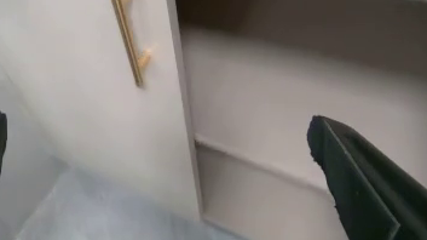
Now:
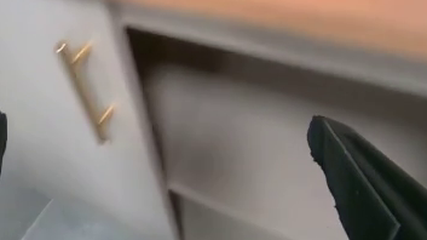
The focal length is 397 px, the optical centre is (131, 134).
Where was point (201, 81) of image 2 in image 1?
[224, 43]
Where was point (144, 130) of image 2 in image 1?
[180, 75]
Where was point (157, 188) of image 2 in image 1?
[186, 140]
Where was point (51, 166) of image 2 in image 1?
[75, 128]
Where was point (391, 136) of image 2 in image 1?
[414, 91]
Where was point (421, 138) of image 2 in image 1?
out of view
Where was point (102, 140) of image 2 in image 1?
[138, 85]
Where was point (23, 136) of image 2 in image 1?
[53, 98]
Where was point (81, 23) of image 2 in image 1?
out of view
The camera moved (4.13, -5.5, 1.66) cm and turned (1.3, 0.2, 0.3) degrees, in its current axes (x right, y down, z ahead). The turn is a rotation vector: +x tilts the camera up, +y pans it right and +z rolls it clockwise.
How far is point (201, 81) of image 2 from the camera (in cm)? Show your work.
In image 1: (224, 43)
Lens distortion: small
Corrected for the turn = (224, 43) rotated by (-1.3, -0.2, -0.3) degrees = (222, 52)
Shift in y = 52 - 81 = -29 px
Pixels from centre = 52 - 134 = -82 px
Depth = (focal length * move down - pixels from centre * move ahead) / shift = (397 * (-5.5) - (-82) * 1.66) / (-29) = (-2183.5 - (-136.12)) / (-29) = -2047.38 / (-29) = 70.6 cm
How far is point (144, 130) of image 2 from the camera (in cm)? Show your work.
In image 1: (180, 75)
Lens distortion: small
Corrected for the turn = (180, 75) rotated by (-1.3, -0.2, -0.3) degrees = (178, 84)
Shift in y = 84 - 130 = -46 px
Pixels from centre = 84 - 134 = -50 px
Depth = (focal length * move down - pixels from centre * move ahead) / shift = (397 * (-5.5) - (-50) * 1.66) / (-46) = (-2183.5 - (-83)) / (-46) = -2100.5 / (-46) = 45.7 cm
